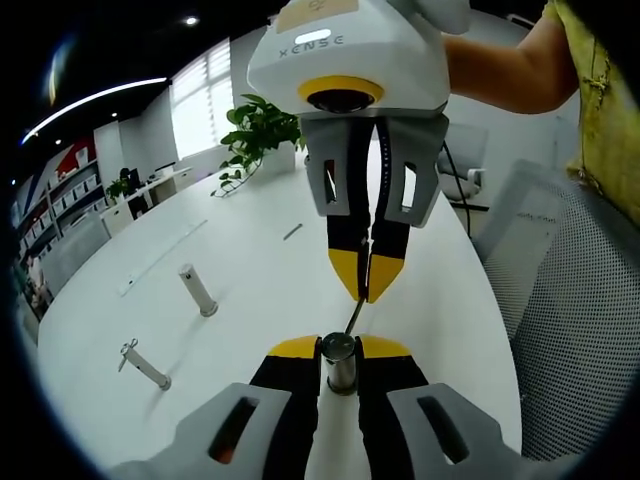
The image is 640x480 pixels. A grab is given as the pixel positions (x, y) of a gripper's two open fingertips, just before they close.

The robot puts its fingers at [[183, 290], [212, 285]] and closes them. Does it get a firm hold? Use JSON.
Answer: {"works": true}

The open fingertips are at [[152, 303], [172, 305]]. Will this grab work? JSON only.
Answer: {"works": false, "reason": "misses"}

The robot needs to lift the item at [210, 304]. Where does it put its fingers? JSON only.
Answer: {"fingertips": [[185, 289], [209, 290]]}

